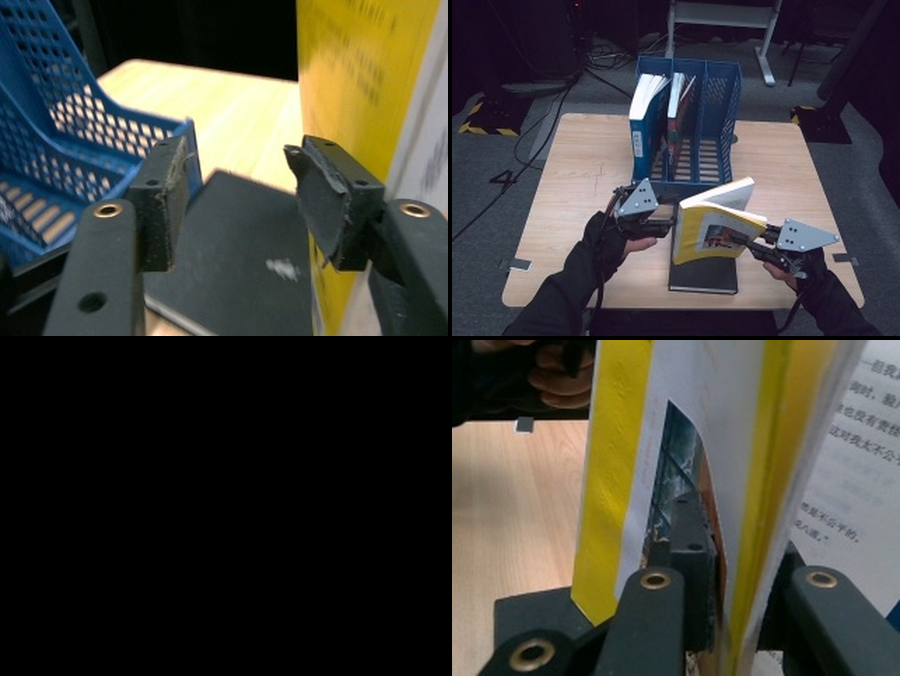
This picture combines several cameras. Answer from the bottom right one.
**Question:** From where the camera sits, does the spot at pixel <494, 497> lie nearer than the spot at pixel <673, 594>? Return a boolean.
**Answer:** false

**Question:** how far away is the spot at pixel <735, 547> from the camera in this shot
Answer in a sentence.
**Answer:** Relative to the camera, the spot at pixel <735, 547> sits at a depth of 7.6 cm.

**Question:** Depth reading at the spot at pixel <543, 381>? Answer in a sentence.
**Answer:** The camera depth at the spot at pixel <543, 381> is 24.2 cm.

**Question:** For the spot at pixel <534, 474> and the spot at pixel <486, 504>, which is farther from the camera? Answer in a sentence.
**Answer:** Of the spot at pixel <534, 474> and the spot at pixel <486, 504>, the more remote from the camera is the spot at pixel <534, 474>.

